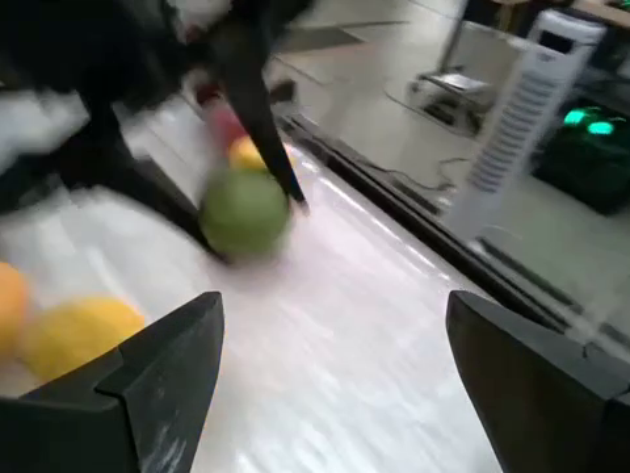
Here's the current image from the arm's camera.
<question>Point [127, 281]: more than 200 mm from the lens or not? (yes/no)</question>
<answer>Yes</answer>
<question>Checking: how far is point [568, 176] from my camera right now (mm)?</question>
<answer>It's about 2675 mm away.</answer>
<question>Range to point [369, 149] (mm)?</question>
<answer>2576 mm or so.</answer>
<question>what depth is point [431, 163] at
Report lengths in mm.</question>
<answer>Roughly 2578 mm.</answer>
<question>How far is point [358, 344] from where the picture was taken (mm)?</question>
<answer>Roughly 339 mm from the viewpoint.</answer>
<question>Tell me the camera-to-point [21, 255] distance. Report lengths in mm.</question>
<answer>The camera is 335 mm from point [21, 255].</answer>
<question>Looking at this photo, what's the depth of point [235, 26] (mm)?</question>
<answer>Point [235, 26] sits about 191 mm away.</answer>
